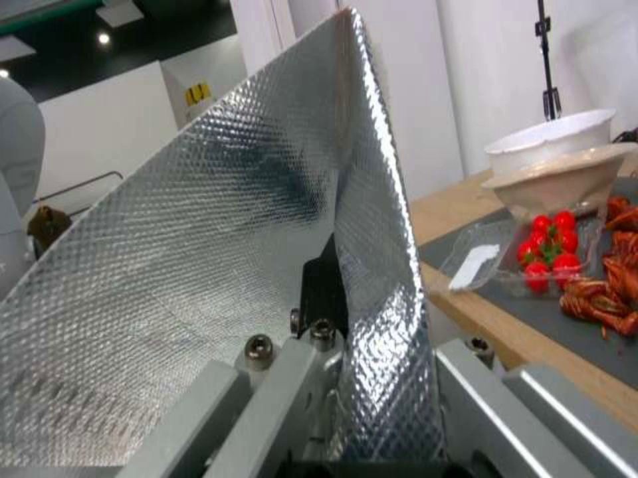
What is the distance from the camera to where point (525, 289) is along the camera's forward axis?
1.232ft

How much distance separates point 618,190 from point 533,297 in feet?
1.074

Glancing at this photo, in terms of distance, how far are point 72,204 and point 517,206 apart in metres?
3.968

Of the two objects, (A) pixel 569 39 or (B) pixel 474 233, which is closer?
(B) pixel 474 233

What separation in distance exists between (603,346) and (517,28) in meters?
0.966

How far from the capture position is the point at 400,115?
130.9cm

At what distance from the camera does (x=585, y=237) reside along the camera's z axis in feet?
1.371

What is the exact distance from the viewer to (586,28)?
792mm

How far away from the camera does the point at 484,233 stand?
55.5cm

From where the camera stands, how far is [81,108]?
10.506 feet

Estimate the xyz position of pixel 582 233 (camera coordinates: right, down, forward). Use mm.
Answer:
(357, -8, 435)

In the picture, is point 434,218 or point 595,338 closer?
point 595,338

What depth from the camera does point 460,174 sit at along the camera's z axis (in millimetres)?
1389

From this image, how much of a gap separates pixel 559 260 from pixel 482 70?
988 mm

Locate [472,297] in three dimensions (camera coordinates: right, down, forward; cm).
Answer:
(19.9, 5.6, 42.3)

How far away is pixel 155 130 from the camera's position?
3300mm

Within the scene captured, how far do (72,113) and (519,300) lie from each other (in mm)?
4043

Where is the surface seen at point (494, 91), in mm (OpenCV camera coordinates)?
(617, -398, 1138)

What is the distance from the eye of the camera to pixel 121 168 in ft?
10.830

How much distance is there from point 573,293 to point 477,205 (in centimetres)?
44.0

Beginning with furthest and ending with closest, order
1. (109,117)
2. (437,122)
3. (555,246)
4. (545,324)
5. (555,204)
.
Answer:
(109,117), (437,122), (555,204), (555,246), (545,324)

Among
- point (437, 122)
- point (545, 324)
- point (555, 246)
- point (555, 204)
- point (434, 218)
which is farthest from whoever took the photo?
point (437, 122)
